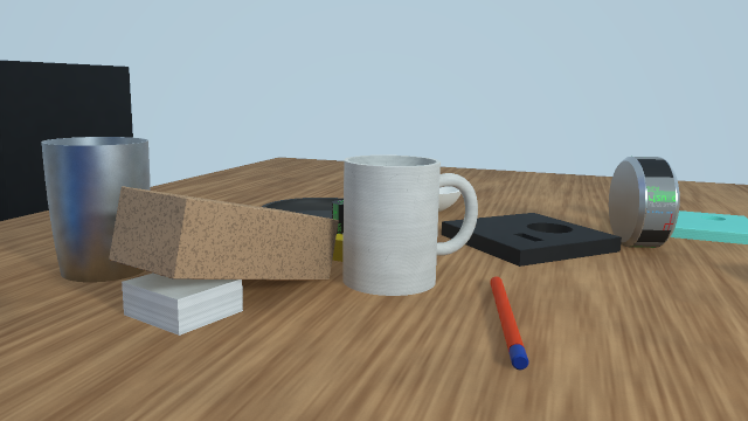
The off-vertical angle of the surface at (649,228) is 24 deg.
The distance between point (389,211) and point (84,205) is 216 mm.
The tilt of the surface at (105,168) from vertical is 1 deg.
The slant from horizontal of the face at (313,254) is 90 deg.
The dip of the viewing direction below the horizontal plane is 11 deg.
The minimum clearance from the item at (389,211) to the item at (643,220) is 164 mm.
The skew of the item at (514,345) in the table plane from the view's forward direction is 6 deg.
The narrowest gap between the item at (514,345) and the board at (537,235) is 53 mm.
